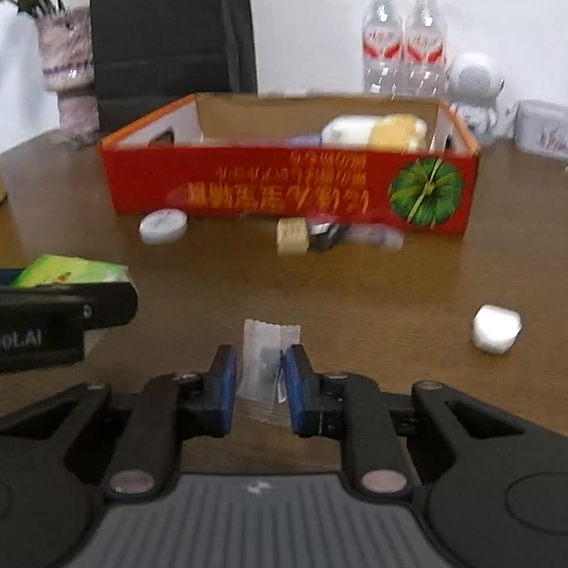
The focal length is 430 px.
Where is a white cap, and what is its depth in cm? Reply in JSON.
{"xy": [496, 328], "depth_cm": 21.2}
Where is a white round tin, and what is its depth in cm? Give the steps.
Location: (163, 226)
Edges: (138, 231), (187, 221)
Span in the image = sqrt((187 - 138)^2 + (231 - 221)^2) = 50 px
Physical span ≈ 4.2 cm
Depth = focal length * physical span / span in the image = 430 * 4.2 / 50 = 36.1 cm
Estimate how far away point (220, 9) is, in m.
0.529
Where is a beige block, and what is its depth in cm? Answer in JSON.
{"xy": [292, 235], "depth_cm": 32.2}
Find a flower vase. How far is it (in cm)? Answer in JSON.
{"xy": [67, 70], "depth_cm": 65.3}
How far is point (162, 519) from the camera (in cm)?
4.8
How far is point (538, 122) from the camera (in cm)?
49.9
